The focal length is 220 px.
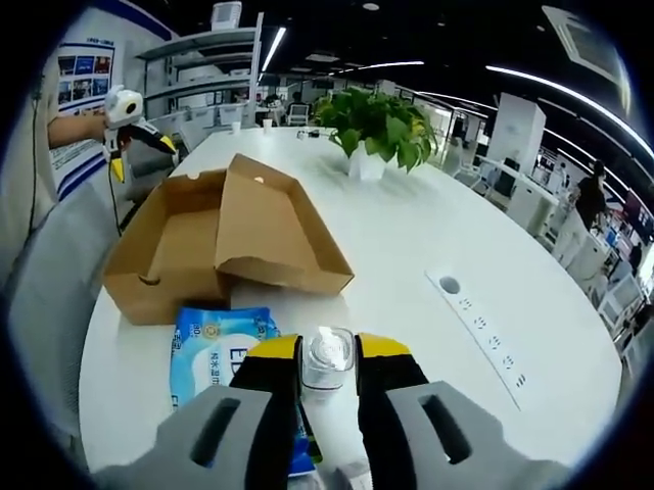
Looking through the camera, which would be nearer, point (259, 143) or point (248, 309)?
point (248, 309)

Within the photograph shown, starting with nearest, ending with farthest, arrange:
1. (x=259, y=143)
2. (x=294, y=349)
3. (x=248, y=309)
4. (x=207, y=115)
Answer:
(x=294, y=349) → (x=248, y=309) → (x=259, y=143) → (x=207, y=115)

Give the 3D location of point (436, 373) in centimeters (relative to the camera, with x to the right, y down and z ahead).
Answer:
(12.9, 15.7, 19.6)

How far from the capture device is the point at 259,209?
1.101ft

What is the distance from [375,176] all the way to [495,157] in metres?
5.15

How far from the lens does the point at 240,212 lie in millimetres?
292

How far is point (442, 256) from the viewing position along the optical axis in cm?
37.7

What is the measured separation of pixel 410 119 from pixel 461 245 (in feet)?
1.15

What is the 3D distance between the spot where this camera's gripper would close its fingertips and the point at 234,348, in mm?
117

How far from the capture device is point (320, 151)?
35.29 inches

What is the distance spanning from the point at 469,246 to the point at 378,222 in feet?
0.74

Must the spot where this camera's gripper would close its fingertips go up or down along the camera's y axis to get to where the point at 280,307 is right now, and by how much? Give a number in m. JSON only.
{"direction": "down", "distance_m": 0.029}

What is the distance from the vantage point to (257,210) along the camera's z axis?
0.33 metres

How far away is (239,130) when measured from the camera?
1.25 m

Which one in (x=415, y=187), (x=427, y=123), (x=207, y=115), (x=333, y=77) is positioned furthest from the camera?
(x=333, y=77)

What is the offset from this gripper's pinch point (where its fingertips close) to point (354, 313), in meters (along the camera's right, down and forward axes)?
(0.022, 0.038, 0.135)

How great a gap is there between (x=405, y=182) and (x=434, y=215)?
22.5cm

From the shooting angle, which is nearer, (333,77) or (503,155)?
(503,155)

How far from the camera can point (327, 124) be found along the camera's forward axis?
0.57 metres

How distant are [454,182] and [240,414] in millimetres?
1003

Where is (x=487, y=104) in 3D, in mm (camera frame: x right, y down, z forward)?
(4160, -3565, 3568)

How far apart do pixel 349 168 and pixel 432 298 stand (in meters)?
0.48

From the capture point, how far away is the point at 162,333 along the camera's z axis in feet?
0.63

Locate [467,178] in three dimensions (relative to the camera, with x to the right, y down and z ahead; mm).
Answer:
(1749, -794, 2214)

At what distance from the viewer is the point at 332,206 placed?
1.595 feet

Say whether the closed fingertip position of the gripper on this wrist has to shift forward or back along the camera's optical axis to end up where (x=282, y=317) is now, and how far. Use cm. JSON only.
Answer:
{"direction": "forward", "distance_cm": 12.0}

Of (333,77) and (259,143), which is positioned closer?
(259,143)
